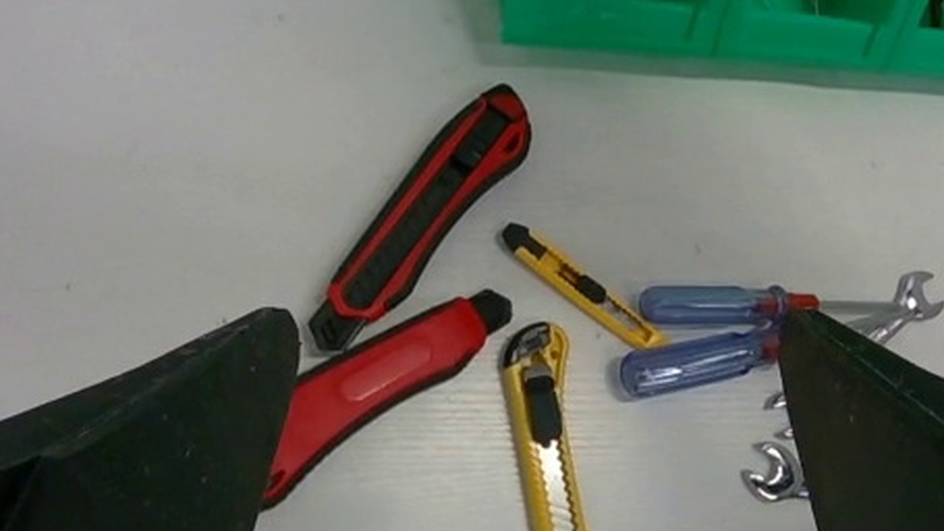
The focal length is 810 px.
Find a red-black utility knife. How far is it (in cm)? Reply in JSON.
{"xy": [482, 144], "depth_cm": 39.4}
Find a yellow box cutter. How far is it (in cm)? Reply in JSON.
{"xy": [536, 351], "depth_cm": 38.2}
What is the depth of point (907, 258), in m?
0.490
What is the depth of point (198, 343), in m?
0.122
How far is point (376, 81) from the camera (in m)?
0.404
